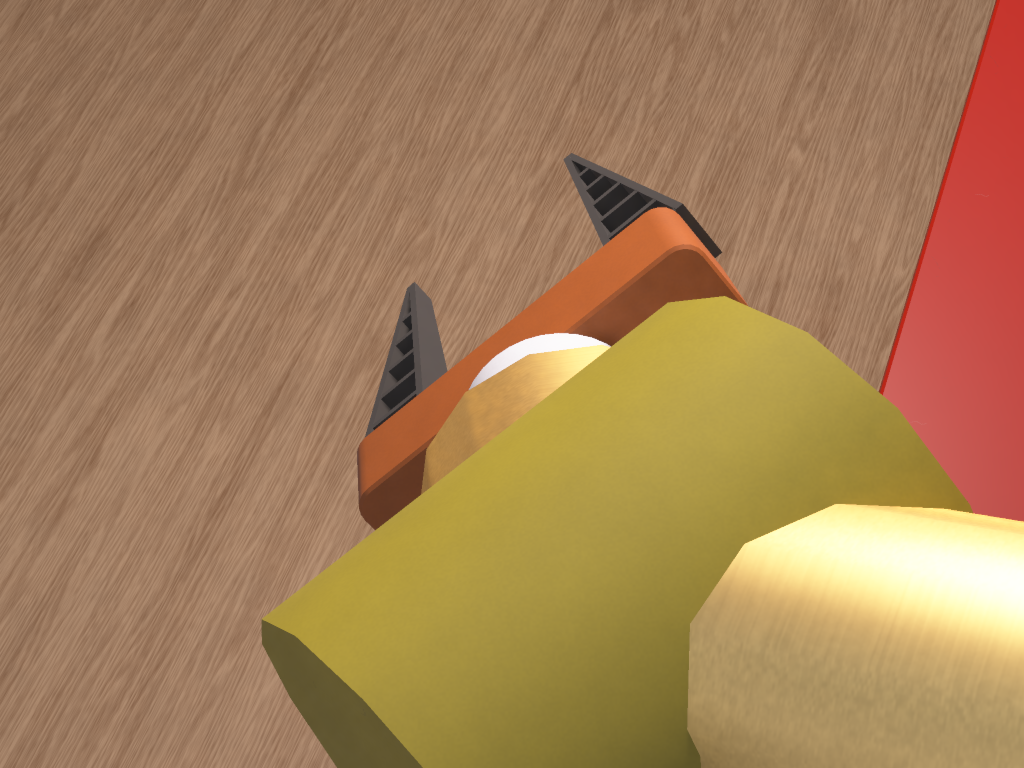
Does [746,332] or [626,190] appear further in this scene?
[626,190]

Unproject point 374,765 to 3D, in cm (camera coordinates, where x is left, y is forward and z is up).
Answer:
(2.7, 30.0, -7.5)

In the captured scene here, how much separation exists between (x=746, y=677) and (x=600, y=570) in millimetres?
32

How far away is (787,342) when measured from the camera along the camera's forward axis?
0.987 feet

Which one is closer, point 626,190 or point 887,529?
point 887,529

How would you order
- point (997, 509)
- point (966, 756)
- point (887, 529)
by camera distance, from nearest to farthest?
point (966, 756)
point (887, 529)
point (997, 509)

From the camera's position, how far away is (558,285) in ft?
1.45

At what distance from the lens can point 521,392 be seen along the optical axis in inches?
13.88

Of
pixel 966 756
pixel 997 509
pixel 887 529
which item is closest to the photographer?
pixel 966 756

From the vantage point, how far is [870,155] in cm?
216.1

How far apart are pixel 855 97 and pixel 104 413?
1.15m

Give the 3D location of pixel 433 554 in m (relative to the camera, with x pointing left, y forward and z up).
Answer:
(0.015, 0.285, -0.032)

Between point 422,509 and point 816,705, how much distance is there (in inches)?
3.52

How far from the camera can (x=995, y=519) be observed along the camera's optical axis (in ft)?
0.93

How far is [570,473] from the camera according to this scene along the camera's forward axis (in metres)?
0.29

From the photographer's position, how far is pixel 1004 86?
107.8 centimetres

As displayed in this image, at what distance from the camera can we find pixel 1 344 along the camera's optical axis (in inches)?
78.89

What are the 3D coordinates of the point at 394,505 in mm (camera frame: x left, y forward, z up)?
(33, 429, -34)

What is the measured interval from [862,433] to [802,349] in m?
0.02

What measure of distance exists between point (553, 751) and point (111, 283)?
1886mm

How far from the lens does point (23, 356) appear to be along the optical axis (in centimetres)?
199.4

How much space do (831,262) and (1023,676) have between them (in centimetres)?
186.8

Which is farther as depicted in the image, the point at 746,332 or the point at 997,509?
the point at 997,509
